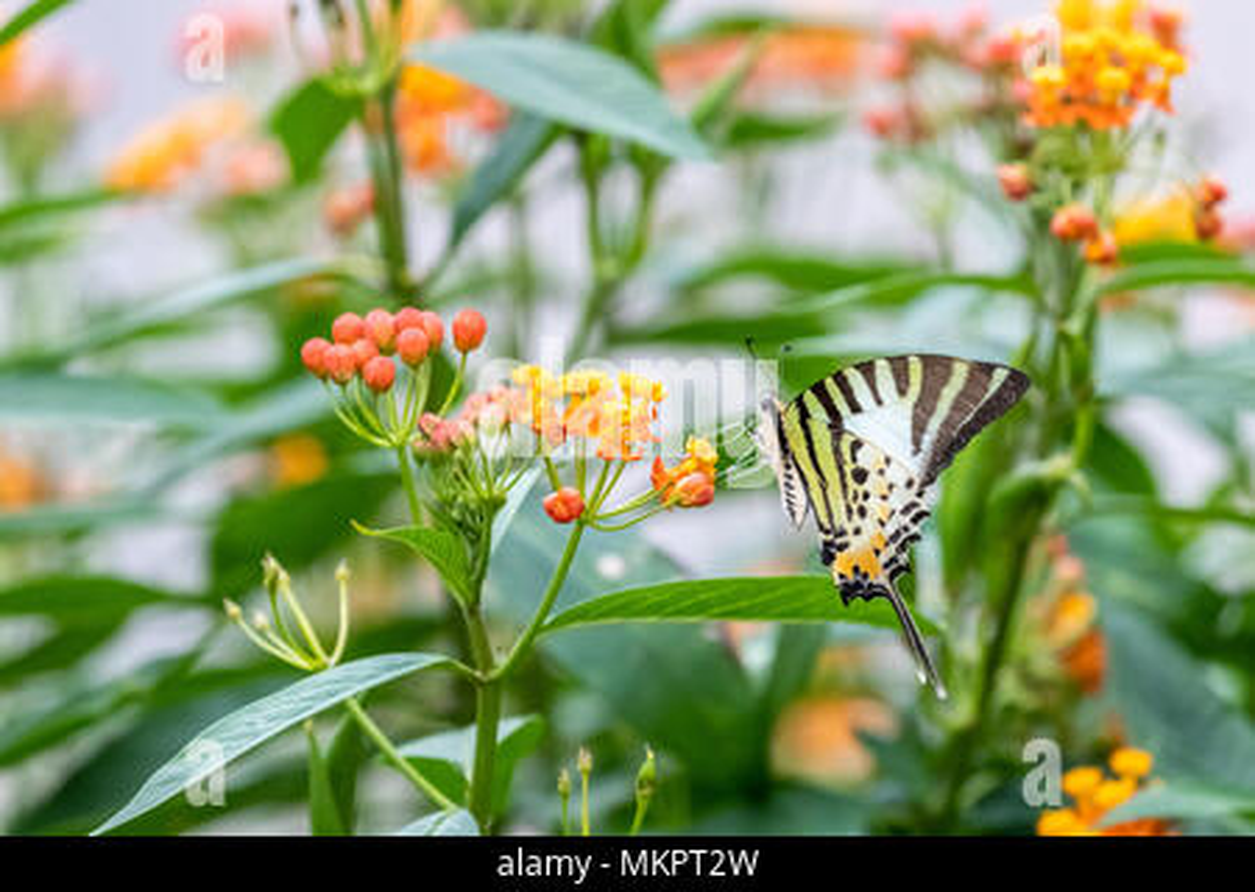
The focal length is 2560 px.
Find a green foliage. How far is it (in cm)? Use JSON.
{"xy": [567, 87], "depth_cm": 50.5}
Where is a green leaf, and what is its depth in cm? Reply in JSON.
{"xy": [729, 603], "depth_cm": 40.2}
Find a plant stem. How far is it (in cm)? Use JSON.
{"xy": [545, 603], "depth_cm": 38.3}
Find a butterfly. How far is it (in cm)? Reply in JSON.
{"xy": [879, 464], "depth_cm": 41.7}
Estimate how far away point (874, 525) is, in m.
0.408
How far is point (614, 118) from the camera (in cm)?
49.5
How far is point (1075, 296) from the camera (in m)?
0.492
